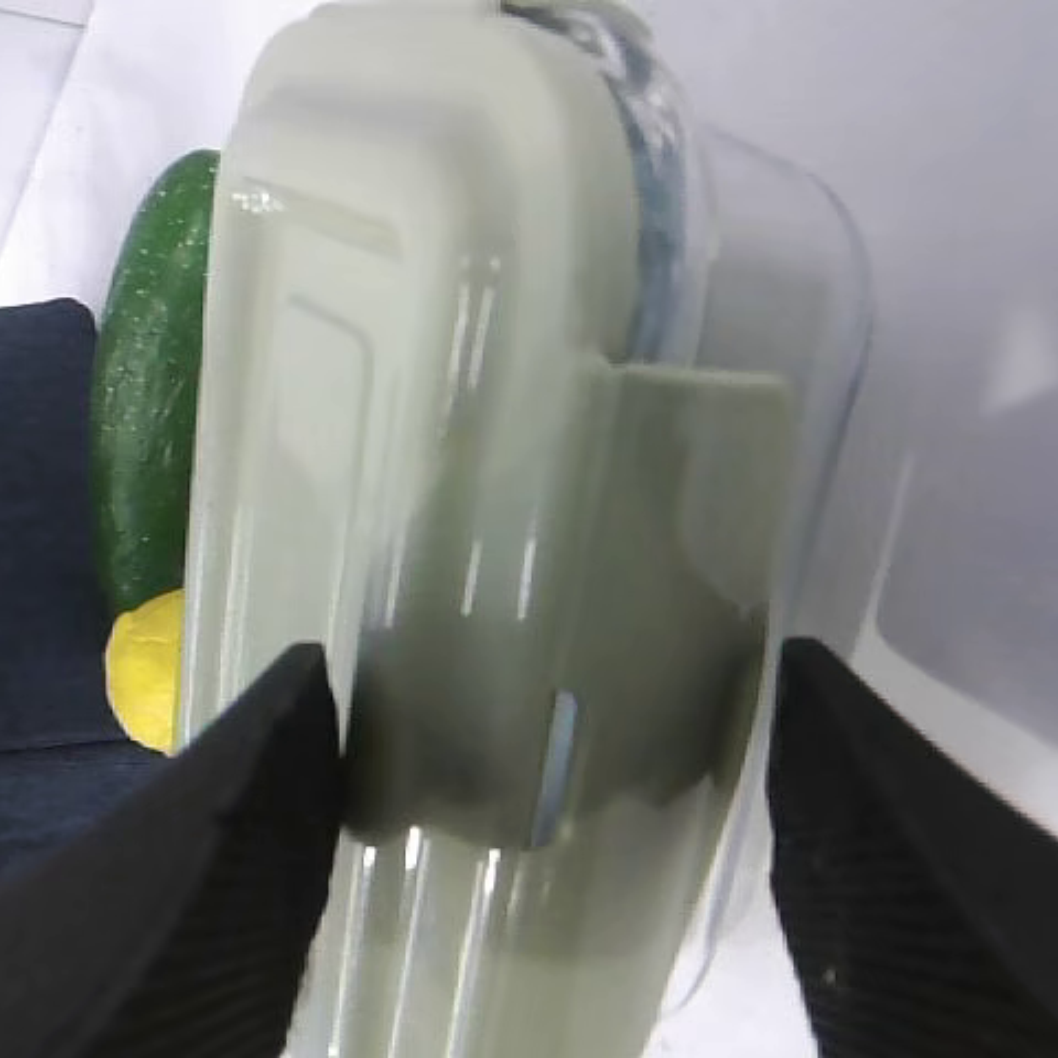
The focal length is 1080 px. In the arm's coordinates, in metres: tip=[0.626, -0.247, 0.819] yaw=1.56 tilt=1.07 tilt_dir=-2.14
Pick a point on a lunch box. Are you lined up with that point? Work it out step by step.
Lunch box: pixel (490, 552)
Spot straight below the gripper: (549, 715)
Gap right in the image ≈ 0.020 m (measured parallel to the ground, though from here the point appears left of the landing spot)
Gap up in the image ≈ 0.019 m
Image right, in the arm's axes = (cos(yaw), sin(yaw)) = (cos(1.56), sin(1.56)) = (0.011, 1.000)
Image up, in the arm's axes = (-sin(yaw), cos(yaw)) = (-1.000, 0.011)
Move = gap right × image right + gap up × image up = 0.020 × (0.011, 1.000) + 0.019 × (-1.000, 0.011) = (-0.019, 0.020) m
Target = tip + move = (0.626, -0.247) + (-0.019, 0.020) = (0.607, -0.227) m
Distance to move = √((-0.019)² + 0.020²) = 0.028 m
Lined up (within 0.02 m)? 0.028 ≥ 0.02, so no
